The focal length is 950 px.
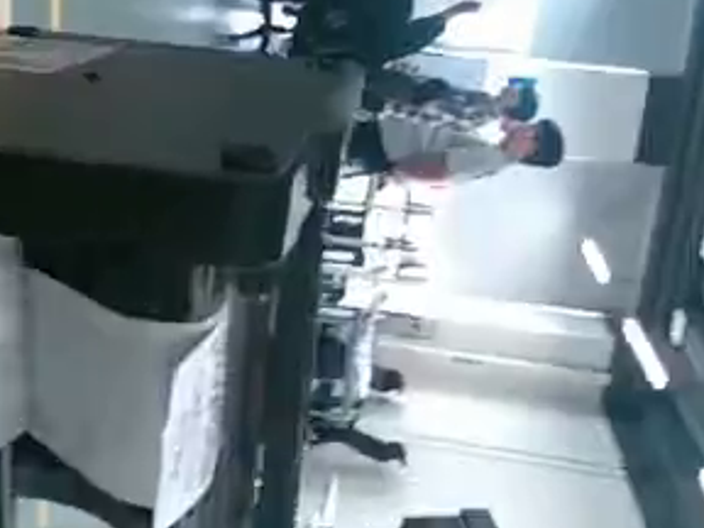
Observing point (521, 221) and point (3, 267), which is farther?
point (521, 221)

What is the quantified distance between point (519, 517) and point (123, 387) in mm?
6203

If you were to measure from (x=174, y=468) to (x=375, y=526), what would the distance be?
5878mm

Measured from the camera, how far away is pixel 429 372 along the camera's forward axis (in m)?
6.855

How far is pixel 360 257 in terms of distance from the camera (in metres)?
6.785

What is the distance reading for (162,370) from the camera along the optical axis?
219mm

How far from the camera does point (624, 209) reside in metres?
6.690

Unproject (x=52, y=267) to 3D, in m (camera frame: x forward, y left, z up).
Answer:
(0.248, 0.081, -0.001)

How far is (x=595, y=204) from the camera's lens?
21.945 ft

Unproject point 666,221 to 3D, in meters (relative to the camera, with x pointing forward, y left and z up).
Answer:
(6.693, -2.135, 0.299)

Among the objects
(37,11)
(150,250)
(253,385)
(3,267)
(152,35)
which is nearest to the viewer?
(150,250)

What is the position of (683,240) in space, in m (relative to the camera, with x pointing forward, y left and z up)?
(6.706, -2.252, 0.165)

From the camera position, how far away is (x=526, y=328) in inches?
267.93

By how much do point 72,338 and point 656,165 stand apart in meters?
6.783

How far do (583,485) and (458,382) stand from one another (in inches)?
42.17

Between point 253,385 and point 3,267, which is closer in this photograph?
point 3,267

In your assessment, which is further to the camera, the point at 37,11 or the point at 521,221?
the point at 521,221

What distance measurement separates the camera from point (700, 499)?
598.6 centimetres

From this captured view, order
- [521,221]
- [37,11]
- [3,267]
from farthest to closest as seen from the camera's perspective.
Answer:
[521,221] > [37,11] > [3,267]

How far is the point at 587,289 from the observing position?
6.784 metres

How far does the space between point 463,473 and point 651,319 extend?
5.657 feet

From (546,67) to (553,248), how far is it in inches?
49.16

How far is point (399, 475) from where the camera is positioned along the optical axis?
20.629 ft
